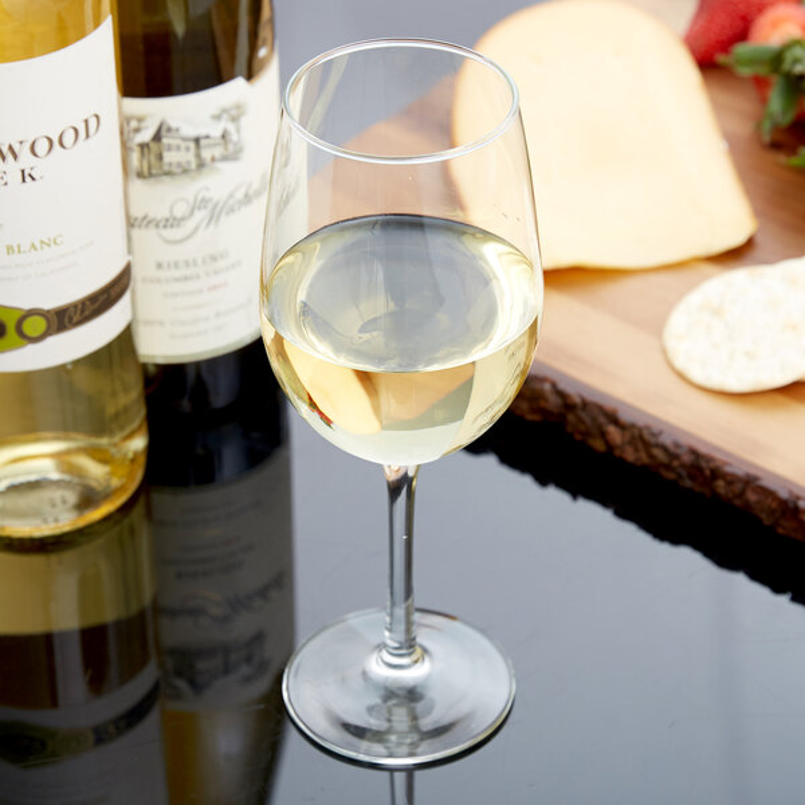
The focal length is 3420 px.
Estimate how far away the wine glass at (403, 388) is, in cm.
103.1
